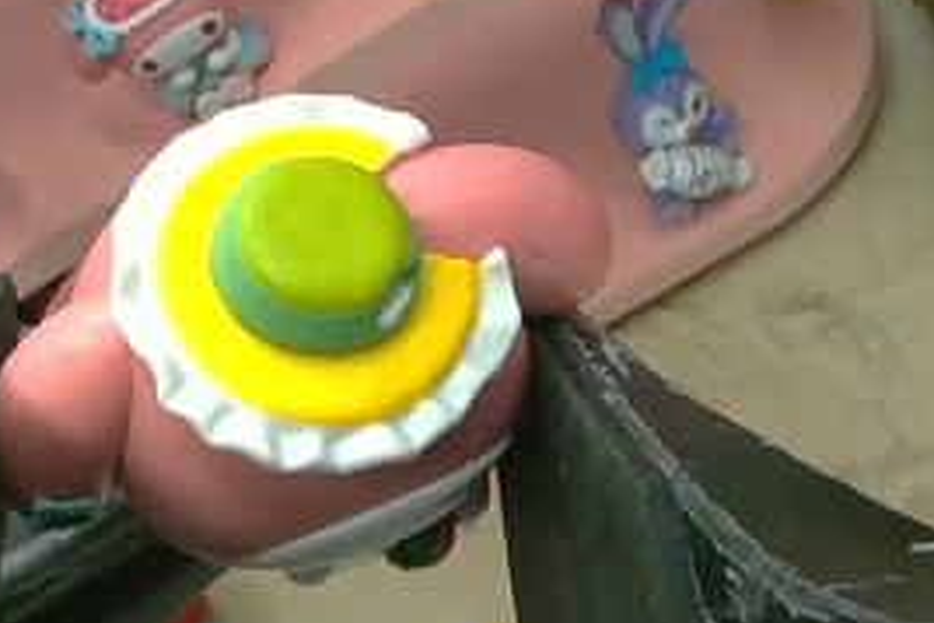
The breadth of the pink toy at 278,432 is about 39 mm.
